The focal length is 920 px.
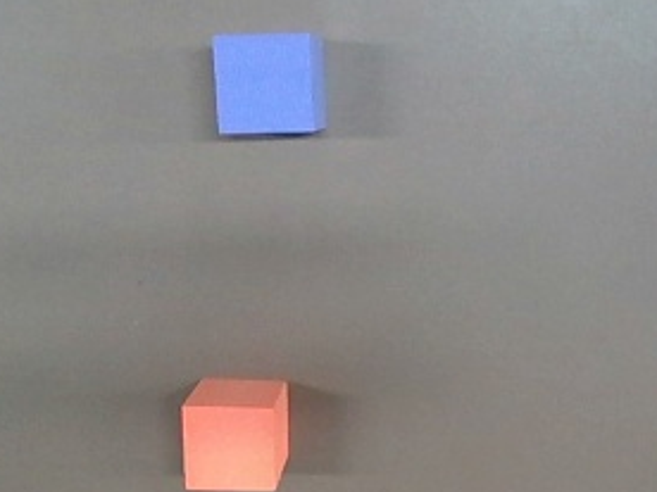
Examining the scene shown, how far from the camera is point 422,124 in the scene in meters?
0.63

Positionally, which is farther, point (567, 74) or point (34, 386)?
point (34, 386)

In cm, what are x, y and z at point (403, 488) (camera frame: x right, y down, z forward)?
(5.6, 18.0, 67.6)

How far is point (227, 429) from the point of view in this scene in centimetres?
62.0

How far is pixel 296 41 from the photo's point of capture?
1.873ft

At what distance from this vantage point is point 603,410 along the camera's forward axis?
64.6 centimetres

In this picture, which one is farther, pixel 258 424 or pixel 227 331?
pixel 227 331

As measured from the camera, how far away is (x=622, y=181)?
616 mm

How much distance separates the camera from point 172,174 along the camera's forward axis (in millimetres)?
655

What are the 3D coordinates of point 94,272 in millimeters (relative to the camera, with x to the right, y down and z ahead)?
(-165, 19, 675)

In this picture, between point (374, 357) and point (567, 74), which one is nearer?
point (567, 74)

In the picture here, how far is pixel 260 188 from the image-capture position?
649 mm

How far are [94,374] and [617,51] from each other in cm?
43.4

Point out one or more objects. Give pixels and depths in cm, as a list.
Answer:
- orange block (236, 436): 62.0 cm

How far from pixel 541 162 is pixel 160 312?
0.29 metres

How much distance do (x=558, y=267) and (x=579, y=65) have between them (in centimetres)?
13.8

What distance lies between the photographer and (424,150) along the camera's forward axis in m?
0.63

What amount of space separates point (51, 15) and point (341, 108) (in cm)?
20.4
